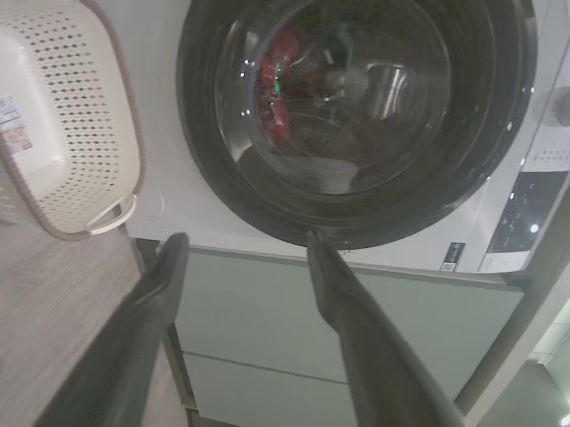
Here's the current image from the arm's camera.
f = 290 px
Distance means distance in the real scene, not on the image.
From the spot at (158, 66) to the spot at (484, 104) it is 514 mm.
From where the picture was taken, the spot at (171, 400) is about 1028 mm away.
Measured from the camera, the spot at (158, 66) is 492 mm away.
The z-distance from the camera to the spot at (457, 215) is 545 mm.
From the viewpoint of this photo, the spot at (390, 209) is 527 mm away.
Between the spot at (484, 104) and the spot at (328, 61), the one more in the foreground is the spot at (484, 104).
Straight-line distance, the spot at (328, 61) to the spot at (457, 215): 357 mm.
